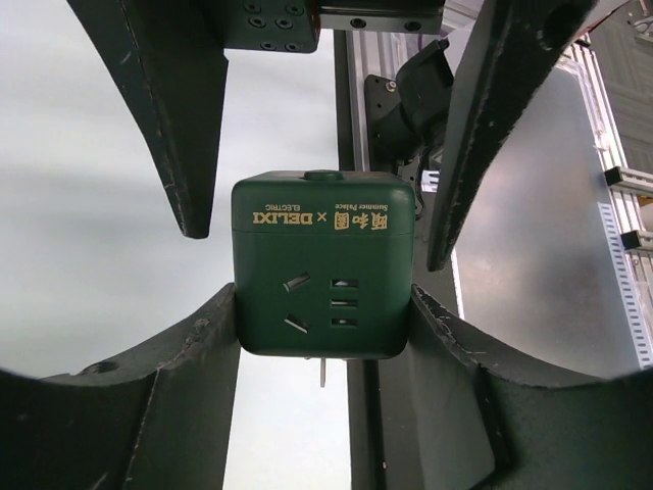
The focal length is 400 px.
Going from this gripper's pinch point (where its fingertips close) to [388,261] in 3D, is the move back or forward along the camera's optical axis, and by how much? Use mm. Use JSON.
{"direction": "back", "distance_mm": 21}

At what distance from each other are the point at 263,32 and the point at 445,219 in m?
0.10

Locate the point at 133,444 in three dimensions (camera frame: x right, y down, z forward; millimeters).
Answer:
(-31, 31, 62)

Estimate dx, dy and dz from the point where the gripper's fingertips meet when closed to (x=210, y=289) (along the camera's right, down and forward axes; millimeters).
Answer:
(-113, 22, 235)

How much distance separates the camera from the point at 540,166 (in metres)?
0.65

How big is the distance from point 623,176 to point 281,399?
2.347 ft

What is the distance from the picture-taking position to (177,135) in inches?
5.28

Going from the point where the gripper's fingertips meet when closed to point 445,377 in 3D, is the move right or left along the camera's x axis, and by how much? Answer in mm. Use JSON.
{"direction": "right", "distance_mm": 30}

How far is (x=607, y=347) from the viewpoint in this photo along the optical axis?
0.59 metres

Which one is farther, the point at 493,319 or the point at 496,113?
the point at 493,319

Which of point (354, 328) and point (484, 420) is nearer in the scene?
point (484, 420)

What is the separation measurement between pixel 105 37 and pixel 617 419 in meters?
0.14

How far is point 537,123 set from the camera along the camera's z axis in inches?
26.88

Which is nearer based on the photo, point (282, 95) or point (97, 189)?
point (97, 189)

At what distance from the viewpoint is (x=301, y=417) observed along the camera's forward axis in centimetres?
38.6

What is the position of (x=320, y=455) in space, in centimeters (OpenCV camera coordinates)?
(-0.9, 20.0, 38.3)

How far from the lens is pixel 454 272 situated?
510 millimetres

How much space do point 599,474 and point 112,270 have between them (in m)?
0.38

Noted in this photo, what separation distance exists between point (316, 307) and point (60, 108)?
38.2 centimetres

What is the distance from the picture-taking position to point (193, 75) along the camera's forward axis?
0.462 ft

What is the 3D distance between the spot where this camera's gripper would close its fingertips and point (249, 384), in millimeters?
262

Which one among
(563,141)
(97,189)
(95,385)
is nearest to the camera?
(95,385)

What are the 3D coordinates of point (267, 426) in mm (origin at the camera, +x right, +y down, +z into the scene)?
(-58, 166, 371)

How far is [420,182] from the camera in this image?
51.7cm

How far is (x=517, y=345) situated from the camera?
1.700ft

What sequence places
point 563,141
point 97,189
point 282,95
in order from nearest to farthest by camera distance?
point 97,189 → point 282,95 → point 563,141

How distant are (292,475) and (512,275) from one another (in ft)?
1.26
